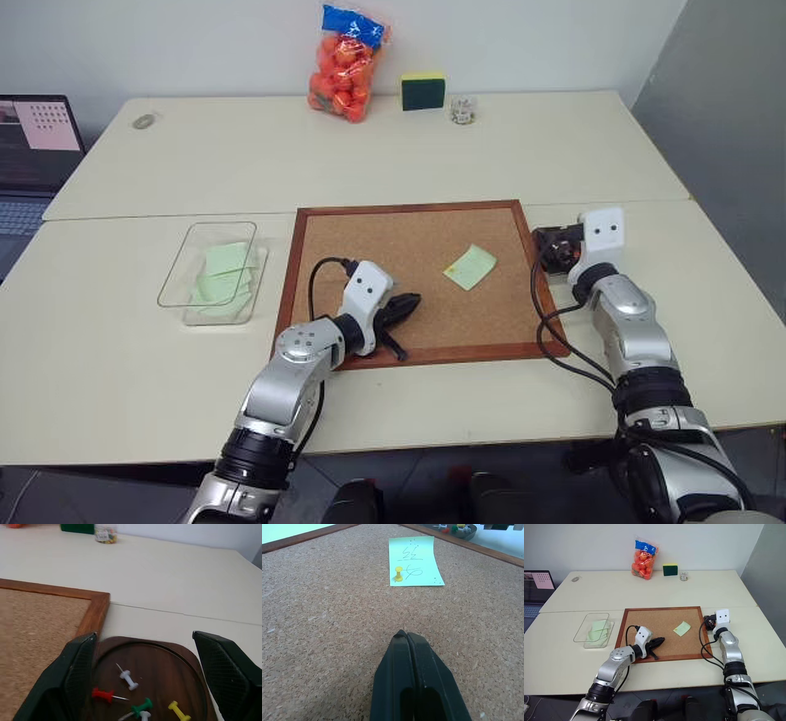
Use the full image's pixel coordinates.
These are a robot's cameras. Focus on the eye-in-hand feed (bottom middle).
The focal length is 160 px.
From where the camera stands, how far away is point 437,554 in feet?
0.644

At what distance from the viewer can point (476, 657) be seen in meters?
0.105

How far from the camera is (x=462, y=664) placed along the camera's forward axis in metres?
0.101

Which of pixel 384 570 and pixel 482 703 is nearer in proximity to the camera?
pixel 482 703

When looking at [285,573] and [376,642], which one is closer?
[376,642]

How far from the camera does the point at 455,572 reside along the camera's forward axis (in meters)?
0.172

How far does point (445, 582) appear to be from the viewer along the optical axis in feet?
0.516

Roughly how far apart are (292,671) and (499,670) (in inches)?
4.87

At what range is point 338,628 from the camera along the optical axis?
11.2cm

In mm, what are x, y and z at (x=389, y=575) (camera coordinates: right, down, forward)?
(-4, -47, 160)

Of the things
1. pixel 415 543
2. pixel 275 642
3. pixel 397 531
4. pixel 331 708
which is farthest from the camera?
pixel 397 531

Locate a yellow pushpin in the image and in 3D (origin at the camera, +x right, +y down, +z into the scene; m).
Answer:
(398, 573), at (0.005, -0.046, 0.152)

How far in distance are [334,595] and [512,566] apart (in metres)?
0.200

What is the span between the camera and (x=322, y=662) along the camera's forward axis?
0.310 feet

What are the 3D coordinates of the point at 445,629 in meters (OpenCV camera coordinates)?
(0.038, 0.004, 0.119)

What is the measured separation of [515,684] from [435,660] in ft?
0.205

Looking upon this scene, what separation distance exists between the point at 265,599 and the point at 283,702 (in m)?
0.088

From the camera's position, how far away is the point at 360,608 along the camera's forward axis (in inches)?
4.98
